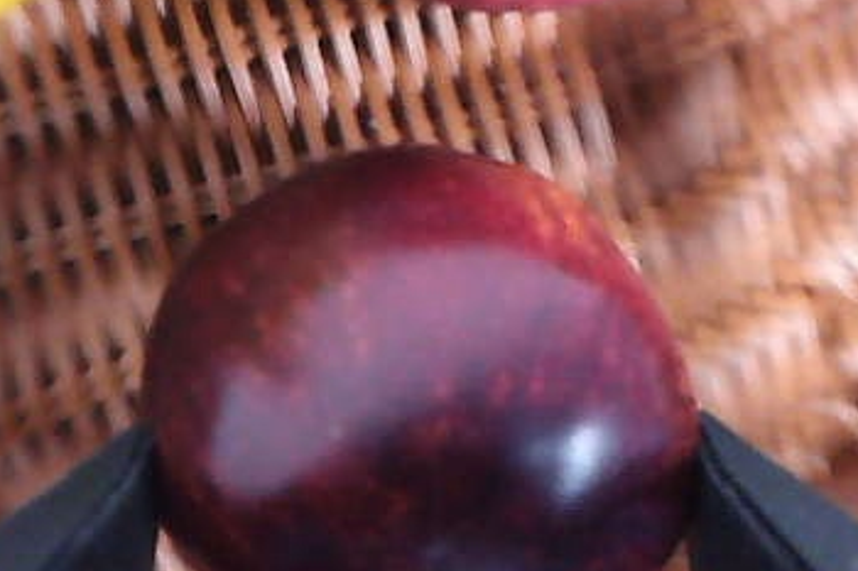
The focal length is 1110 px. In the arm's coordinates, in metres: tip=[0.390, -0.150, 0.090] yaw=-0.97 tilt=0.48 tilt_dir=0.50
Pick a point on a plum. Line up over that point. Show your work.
Plum: at (420, 442)
Spot straight below the gripper: (434, 451)
Error right in the picture ≈ -0.003 m
Error up in the picture ≈ 0.003 m
Picture right, in the arm's axes = (cos(yaw), sin(yaw)) = (cos(-0.97), sin(-0.97)) = (0.565, -0.825)
Picture up, in the arm's axes = (-sin(yaw), cos(yaw)) = (0.825, 0.565)
Move = error right × picture right + error up × picture up = -0.003 × (0.565, -0.825) + 0.003 × (0.825, 0.565) = (0.001, 0.004) m
New position = tip + move = (0.390, -0.150) + (0.001, 0.004) = (0.391, -0.146) m
Distance to move = √(0.001² + 0.004²) = 0.004 m
Lined up before moving (within 0.02 m)? 0.004 < 0.02, so yes
